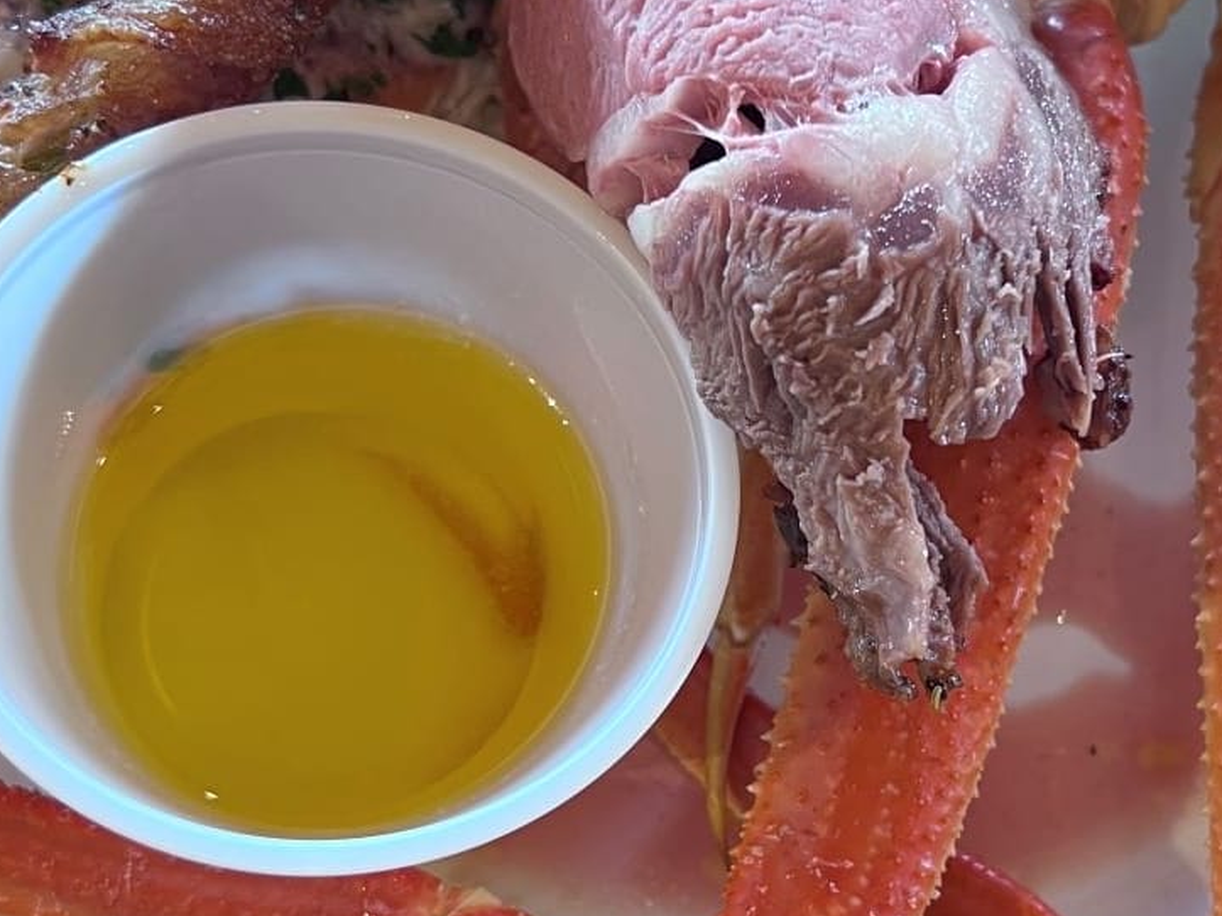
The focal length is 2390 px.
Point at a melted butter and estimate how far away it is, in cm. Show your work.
Pixel: (337, 572)
Edge pixels: (98, 707), (573, 430)
Size in pixels = √((573 - 98)² + (707 - 430)²) = 550 px
Real size ≈ 5.7 cm
Depth = focal length · real size / size in pixels = 2390 · 5.7 / 550 = 24.8 cm
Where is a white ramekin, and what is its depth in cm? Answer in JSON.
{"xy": [244, 266], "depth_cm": 24.9}
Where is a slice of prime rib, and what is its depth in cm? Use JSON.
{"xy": [817, 109], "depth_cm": 22.6}
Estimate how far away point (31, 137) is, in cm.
22.8
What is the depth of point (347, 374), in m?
0.257
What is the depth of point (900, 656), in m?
0.222
